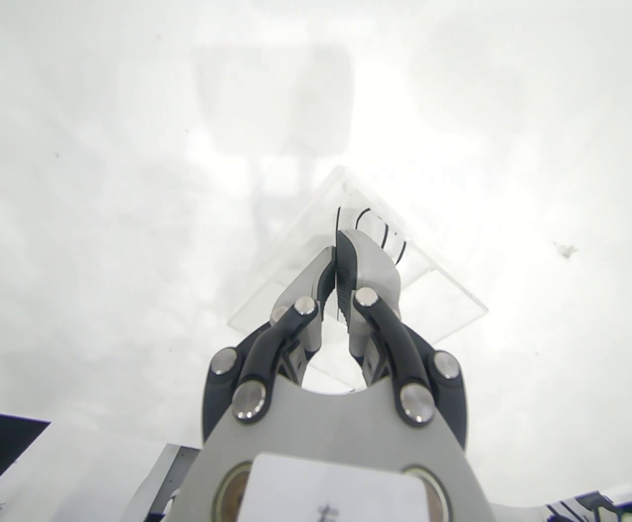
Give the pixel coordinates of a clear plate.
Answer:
[444, 301]

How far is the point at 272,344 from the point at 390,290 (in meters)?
0.050

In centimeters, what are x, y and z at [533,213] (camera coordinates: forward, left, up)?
(13.0, -11.7, 1.8)

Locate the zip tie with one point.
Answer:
[338,218]

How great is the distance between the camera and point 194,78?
0.097 meters

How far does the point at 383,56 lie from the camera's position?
9.5 cm

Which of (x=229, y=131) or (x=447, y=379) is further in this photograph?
(x=229, y=131)

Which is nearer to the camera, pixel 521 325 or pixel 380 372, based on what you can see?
pixel 380 372

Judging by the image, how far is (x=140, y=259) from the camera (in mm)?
140

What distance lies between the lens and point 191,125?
106 mm

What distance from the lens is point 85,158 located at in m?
0.111

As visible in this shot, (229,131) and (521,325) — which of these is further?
(521,325)

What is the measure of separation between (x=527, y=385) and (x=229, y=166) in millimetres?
314

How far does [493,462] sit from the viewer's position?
29.6 cm

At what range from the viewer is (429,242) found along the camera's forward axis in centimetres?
13.8

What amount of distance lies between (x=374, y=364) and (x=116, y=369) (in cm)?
24.1

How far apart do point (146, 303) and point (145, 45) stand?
5.96 inches

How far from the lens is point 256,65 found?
95mm

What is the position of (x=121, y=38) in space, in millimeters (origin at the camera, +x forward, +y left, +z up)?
(90, 88, 85)
